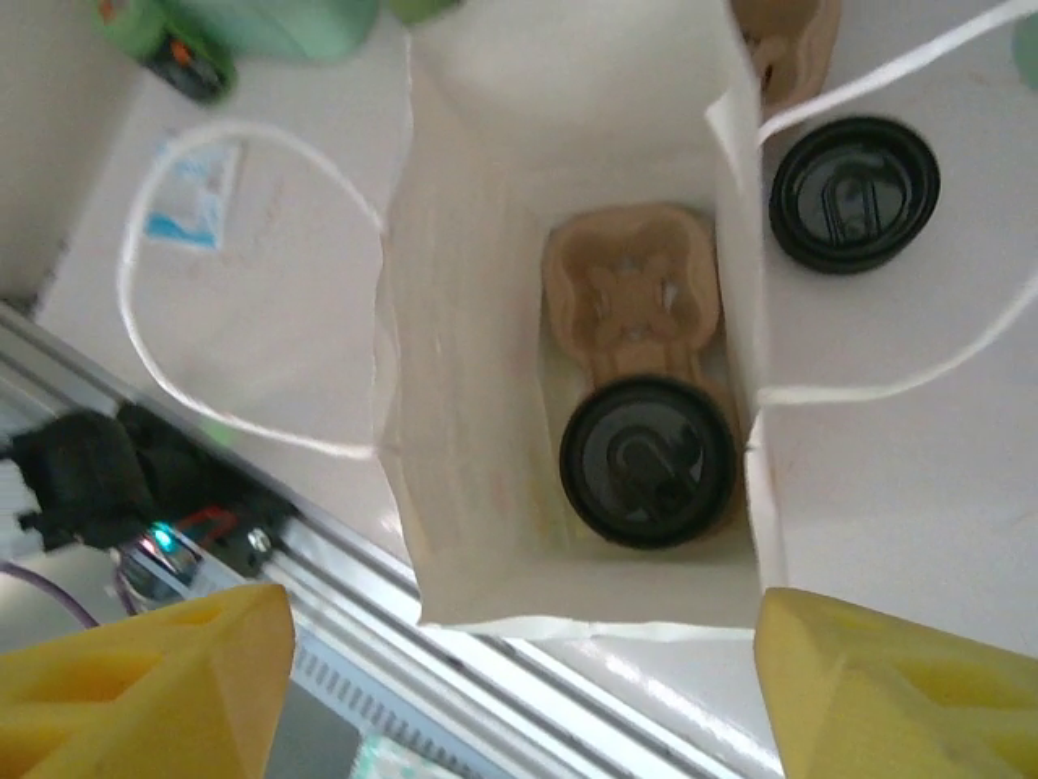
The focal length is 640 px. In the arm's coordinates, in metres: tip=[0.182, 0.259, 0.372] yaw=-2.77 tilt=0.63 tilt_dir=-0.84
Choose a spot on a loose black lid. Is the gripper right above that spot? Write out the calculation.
Loose black lid: at (853, 192)
Going straight down, the gripper lands at: (639, 512)
Gap right in the picture ≈ 0.129 m
Gap up in the picture ≈ 0.191 m
Picture right, in the arm's axes = (cos(yaw), sin(yaw)) = (cos(-2.77), sin(-2.77)) = (-0.932, -0.363)
Picture up, in the arm's axes = (-sin(yaw), cos(yaw)) = (0.363, -0.932)
Move = gap right × picture right + gap up × picture up = 0.129 × (-0.932, -0.363) + 0.191 × (0.363, -0.932) = (-0.051, -0.225) m
Target = tip + move = (0.182, 0.259) + (-0.051, -0.225) = (0.131, 0.034) m
Distance to move = √((-0.051)² + (-0.225)²) = 0.231 m
Lined up (within 0.02 m)? 0.231 ≥ 0.02, so no
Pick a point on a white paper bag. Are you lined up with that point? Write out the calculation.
White paper bag: at (471, 325)
Going straight down, the gripper lands at: (639, 512)
Gap right in the picture ≈ -0.074 m
Gap up in the picture ≈ 0.089 m
Picture right, in the arm's axes = (cos(yaw), sin(yaw)) = (cos(-2.77), sin(-2.77)) = (-0.932, -0.363)
Picture up, in the arm's axes = (-sin(yaw), cos(yaw)) = (0.363, -0.932)
Move = gap right × picture right + gap up × picture up = -0.074 × (-0.932, -0.363) + 0.089 × (0.363, -0.932) = (0.101, -0.056) m
Target = tip + move = (0.182, 0.259) + (0.101, -0.056) = (0.283, 0.203) m
Distance to move = √(0.101² + (-0.056)²) = 0.115 m
Lined up (within 0.02 m)? 0.115 ≥ 0.02, so no
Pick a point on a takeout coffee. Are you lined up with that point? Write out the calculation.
Takeout coffee: at (649, 460)
Going straight down, the gripper lands at: (639, 512)
Gap right in the picture ≈ 0.006 m
Gap up in the picture ≈ 0.026 m
Picture right, in the arm's axes = (cos(yaw), sin(yaw)) = (cos(-2.77), sin(-2.77)) = (-0.932, -0.363)
Picture up, in the arm's axes = (-sin(yaw), cos(yaw)) = (0.363, -0.932)
Move = gap right × picture right + gap up × picture up = 0.006 × (-0.932, -0.363) + 0.026 × (0.363, -0.932) = (0.004, -0.026) m
Target = tip + move = (0.182, 0.259) + (0.004, -0.026) = (0.186, 0.233) m
Distance to move = √(0.004² + (-0.026)²) = 0.026 m
Lined up (within 0.02 m)? 0.026 ≥ 0.02, so no
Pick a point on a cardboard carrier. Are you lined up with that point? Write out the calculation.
Cardboard carrier: at (633, 292)
Going straight down, the gripper lands at: (639, 512)
Gap right in the picture ≈ -0.010 m
Gap up in the picture ≈ 0.142 m
Picture right, in the arm's axes = (cos(yaw), sin(yaw)) = (cos(-2.77), sin(-2.77)) = (-0.932, -0.363)
Picture up, in the arm's axes = (-sin(yaw), cos(yaw)) = (0.363, -0.932)
Move = gap right × picture right + gap up × picture up = -0.010 × (-0.932, -0.363) + 0.142 × (0.363, -0.932) = (0.061, -0.129) m
Target = tip + move = (0.182, 0.259) + (0.061, -0.129) = (0.243, 0.130) m
Distance to move = √(0.061² + (-0.129)²) = 0.143 m
Lined up (within 0.02 m)? 0.143 ≥ 0.02, so no
